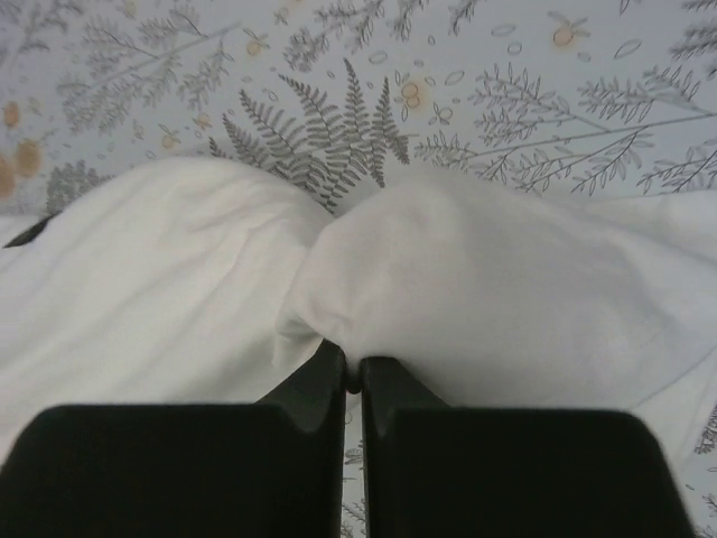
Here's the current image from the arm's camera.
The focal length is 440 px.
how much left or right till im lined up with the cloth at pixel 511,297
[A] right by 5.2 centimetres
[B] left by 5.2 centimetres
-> A
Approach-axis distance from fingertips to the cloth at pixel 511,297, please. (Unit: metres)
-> 0.007 metres
